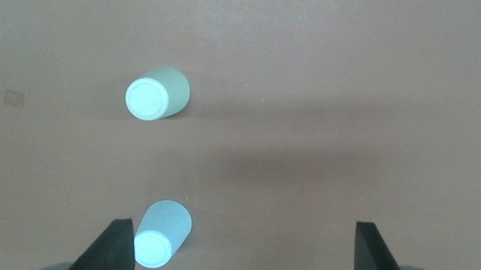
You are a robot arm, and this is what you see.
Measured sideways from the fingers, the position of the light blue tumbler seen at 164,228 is five inches to the left.
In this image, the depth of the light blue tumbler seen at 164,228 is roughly twenty-one inches.
